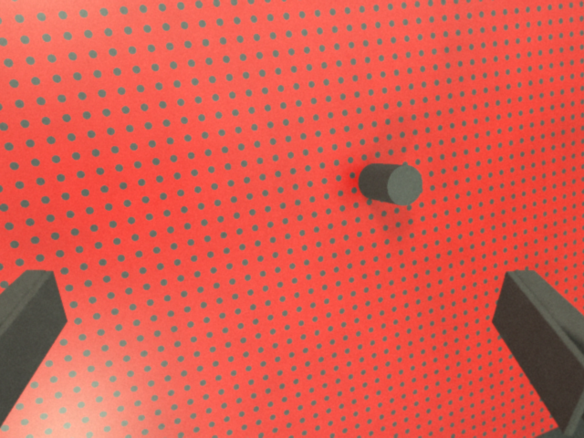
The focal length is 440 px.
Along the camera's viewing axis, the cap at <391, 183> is 21.3 centimeters out.
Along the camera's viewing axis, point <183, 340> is 22.0 centimeters out.
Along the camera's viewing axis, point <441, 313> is 27.3 centimeters out.
